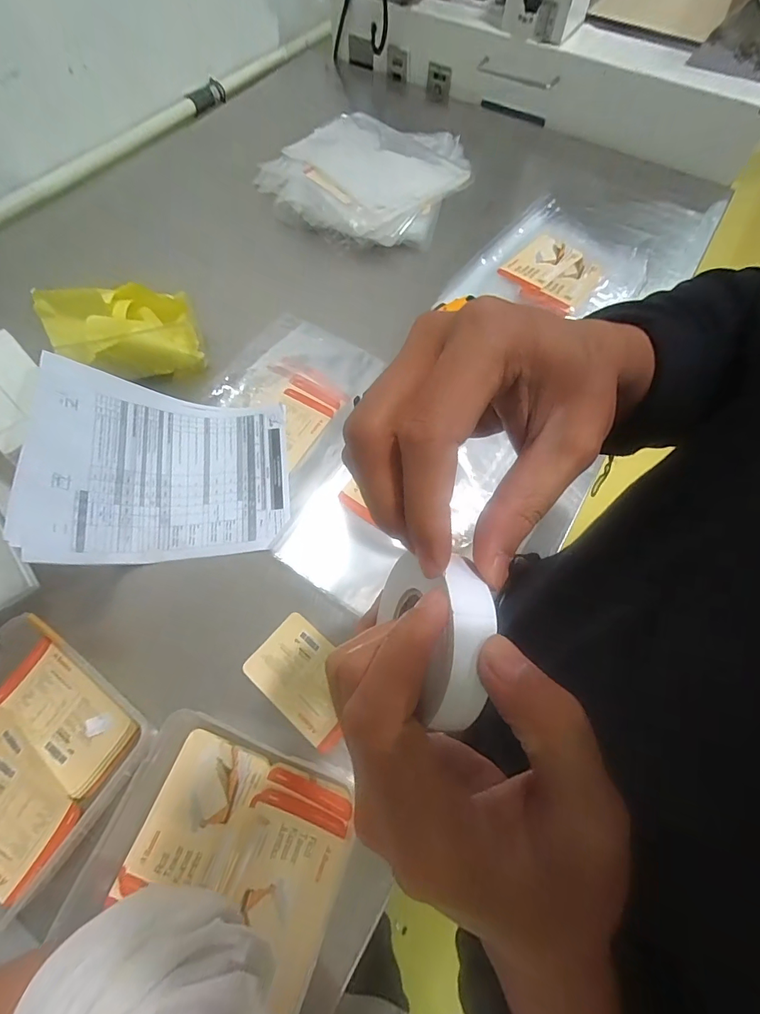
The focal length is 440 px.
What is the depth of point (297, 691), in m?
0.471
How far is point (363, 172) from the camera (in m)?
0.785
